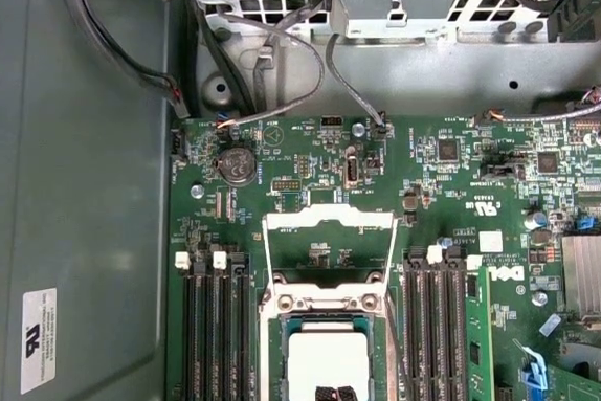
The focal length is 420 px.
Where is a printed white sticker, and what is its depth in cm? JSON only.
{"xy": [38, 348], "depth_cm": 12.8}
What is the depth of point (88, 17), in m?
0.149
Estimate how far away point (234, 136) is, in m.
0.245
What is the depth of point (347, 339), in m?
0.224
